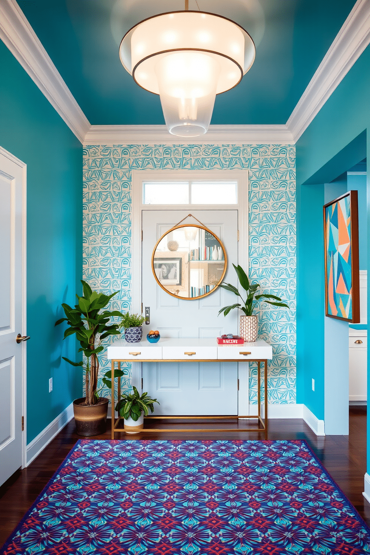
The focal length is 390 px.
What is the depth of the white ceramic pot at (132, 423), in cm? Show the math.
Edge pixels: (142, 412), (126, 432)
Actual size ≈ 22.5 cm
Size in pixels = √((142 - 126)² + (432 - 412)²) = 26 px
Depth = focal length × actual size / size in pixels = 390 × 22.5 / 26 = 337.5 cm
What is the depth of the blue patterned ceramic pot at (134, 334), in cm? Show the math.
Edge pixels: (124, 334), (142, 334)
Actual size ≈ 16.0 cm
Size in pixels = 142 - 124 = 18 px
Depth = focal length × actual size / size in pixels = 390 × 16.0 / 18 = 346.7 cm
